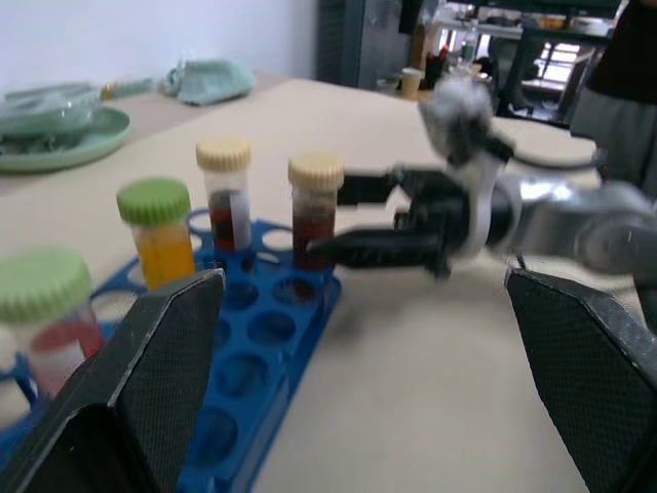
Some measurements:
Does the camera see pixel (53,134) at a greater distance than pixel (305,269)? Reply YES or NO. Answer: YES.
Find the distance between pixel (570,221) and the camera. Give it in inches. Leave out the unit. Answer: 10.9
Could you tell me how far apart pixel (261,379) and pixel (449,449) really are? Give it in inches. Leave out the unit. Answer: 4.3
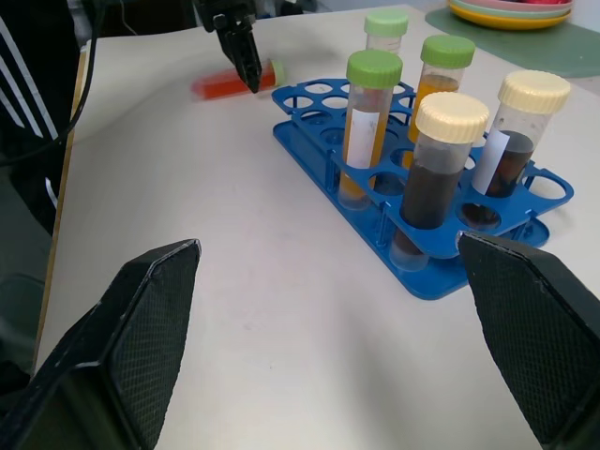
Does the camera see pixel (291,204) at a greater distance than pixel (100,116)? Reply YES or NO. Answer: NO.
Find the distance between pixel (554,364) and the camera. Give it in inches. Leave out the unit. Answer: 2.5
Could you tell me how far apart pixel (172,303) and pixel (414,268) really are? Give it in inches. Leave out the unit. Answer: 8.0
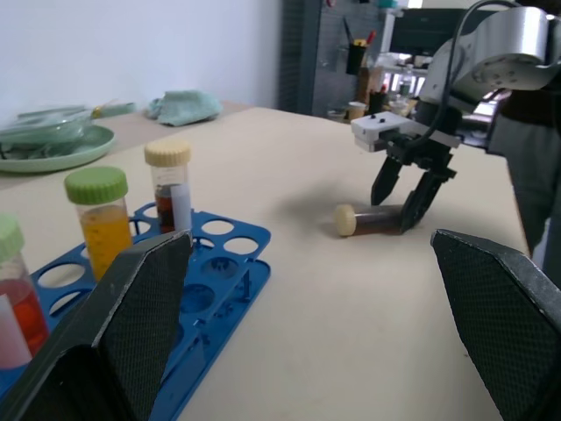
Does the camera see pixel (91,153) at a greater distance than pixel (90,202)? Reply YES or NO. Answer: YES.
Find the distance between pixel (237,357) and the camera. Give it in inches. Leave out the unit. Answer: 9.3
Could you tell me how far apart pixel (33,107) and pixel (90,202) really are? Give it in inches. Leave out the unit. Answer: 22.9
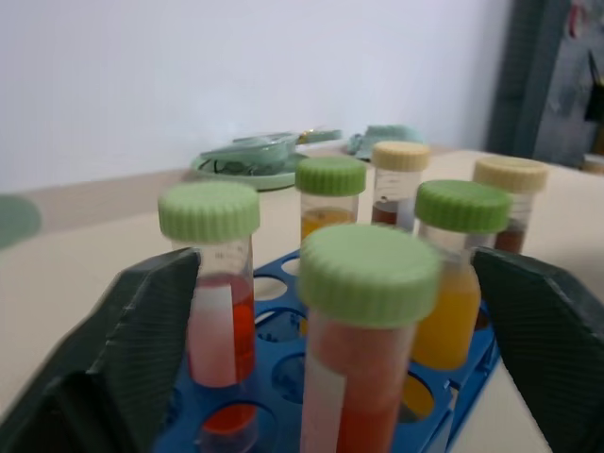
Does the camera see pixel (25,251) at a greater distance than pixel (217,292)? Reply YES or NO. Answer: YES.
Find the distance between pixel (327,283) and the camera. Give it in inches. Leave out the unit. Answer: 3.3
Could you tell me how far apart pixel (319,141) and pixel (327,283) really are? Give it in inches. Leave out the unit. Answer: 21.2
